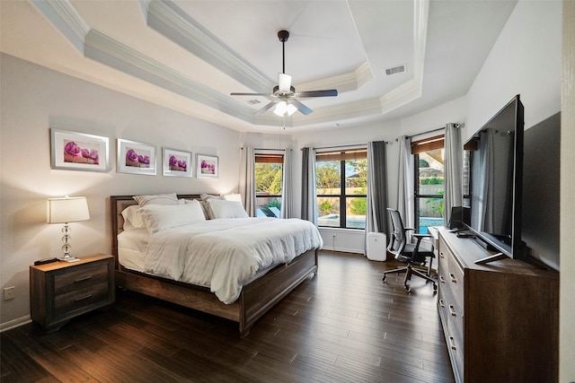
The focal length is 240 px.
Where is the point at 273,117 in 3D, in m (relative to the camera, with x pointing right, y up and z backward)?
(-0.30, 1.56, -5.04)

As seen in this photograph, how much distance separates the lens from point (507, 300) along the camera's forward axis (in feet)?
4.10

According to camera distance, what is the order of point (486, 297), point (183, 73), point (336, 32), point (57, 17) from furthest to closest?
1. point (183, 73)
2. point (336, 32)
3. point (57, 17)
4. point (486, 297)

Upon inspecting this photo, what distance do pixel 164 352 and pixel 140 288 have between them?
1.14 metres

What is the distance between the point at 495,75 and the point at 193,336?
3665mm

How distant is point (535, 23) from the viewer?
1.53 metres

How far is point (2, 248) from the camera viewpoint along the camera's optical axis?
227cm

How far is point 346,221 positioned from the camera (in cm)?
535

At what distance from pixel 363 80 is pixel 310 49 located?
42.4 inches

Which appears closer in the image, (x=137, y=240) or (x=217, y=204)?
(x=137, y=240)

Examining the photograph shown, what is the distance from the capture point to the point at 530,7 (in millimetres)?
1583

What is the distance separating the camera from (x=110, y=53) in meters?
2.62

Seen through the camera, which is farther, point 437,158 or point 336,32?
point 437,158

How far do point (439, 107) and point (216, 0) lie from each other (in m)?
3.50

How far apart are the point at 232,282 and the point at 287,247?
0.89 meters

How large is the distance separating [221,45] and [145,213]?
2251mm

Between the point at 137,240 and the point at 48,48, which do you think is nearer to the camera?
the point at 48,48

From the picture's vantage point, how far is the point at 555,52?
133cm

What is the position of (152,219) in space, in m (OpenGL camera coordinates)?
(-1.64, -0.34, -2.89)

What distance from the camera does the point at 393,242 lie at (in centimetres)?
364

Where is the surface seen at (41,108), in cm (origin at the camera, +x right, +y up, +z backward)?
(-260, 88, -252)

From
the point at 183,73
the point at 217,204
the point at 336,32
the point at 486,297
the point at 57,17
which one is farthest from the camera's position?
the point at 217,204

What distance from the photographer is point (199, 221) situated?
3410 mm
